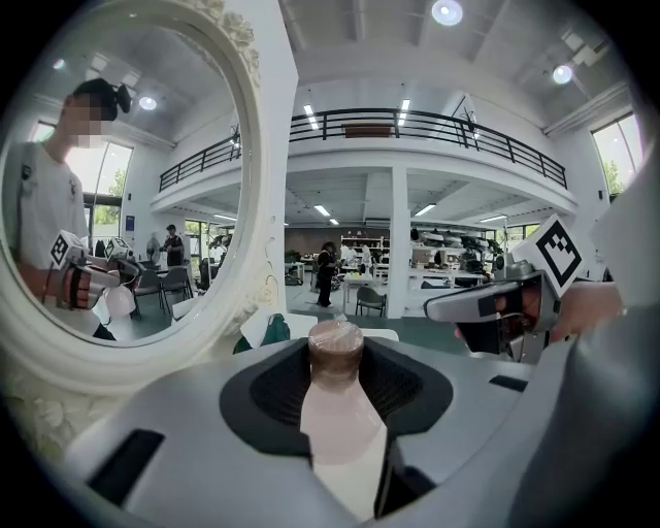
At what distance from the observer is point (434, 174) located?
6.506ft

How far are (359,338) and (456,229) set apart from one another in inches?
120.38

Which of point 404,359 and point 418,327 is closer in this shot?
point 404,359

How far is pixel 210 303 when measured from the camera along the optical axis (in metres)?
0.243

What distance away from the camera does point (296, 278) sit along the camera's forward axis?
4640mm

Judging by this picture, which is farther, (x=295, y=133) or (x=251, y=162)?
(x=295, y=133)

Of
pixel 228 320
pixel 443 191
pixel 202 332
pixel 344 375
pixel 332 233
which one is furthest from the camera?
pixel 332 233

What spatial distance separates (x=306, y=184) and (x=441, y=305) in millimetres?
3216

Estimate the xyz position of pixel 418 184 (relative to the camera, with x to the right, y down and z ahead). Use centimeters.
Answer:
(180.2, -163.7, 277.5)

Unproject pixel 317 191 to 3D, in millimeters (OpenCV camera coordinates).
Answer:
(-312, -1633, 3343)

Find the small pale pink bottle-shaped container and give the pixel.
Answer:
[335, 424]

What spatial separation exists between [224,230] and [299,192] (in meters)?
2.008

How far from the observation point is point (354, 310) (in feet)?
9.288

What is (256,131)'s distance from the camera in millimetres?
284

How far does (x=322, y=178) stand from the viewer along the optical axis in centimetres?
255.1

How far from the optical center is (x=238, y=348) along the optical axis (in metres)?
0.249

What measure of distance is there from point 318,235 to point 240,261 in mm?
4299

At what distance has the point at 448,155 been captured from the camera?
174.8 centimetres
